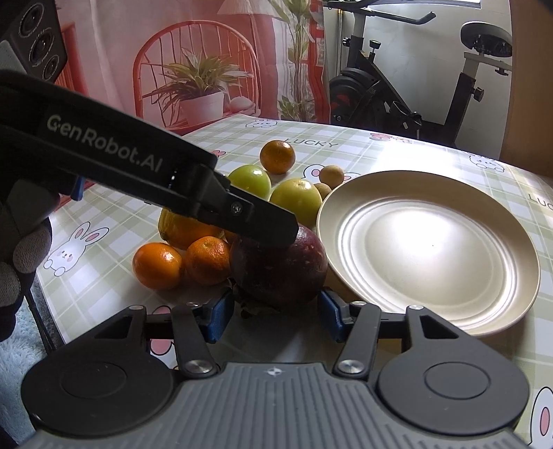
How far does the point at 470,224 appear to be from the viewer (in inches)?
7.79

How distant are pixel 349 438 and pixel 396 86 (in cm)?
152.5

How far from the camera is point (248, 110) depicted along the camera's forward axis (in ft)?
2.581

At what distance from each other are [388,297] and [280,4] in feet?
3.367

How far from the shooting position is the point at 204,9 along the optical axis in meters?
0.554

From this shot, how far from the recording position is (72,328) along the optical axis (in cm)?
15.3

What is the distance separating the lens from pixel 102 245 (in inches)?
9.57

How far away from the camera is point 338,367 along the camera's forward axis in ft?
0.185

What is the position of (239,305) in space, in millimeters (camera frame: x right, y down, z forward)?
(-24, 54, 165)

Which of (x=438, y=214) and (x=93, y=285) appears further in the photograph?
(x=438, y=214)

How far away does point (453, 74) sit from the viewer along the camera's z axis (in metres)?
0.868

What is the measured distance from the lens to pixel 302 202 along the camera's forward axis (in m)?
0.205

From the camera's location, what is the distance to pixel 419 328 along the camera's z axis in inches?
2.73

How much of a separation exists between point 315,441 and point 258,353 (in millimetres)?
113

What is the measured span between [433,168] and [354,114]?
3.149 feet

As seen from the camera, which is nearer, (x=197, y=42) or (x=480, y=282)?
(x=480, y=282)

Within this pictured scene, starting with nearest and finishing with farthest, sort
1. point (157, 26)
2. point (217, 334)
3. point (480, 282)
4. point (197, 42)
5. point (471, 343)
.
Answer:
point (471, 343) → point (217, 334) → point (480, 282) → point (157, 26) → point (197, 42)

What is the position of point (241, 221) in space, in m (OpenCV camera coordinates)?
(-0.013, -0.001, 0.096)

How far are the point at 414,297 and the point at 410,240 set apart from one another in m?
0.058

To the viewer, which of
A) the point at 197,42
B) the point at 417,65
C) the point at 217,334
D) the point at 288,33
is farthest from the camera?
the point at 417,65

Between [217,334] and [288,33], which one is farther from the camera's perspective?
[288,33]

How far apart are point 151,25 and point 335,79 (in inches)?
37.56

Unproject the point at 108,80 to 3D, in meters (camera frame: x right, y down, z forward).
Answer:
(-0.432, -0.375, 0.492)
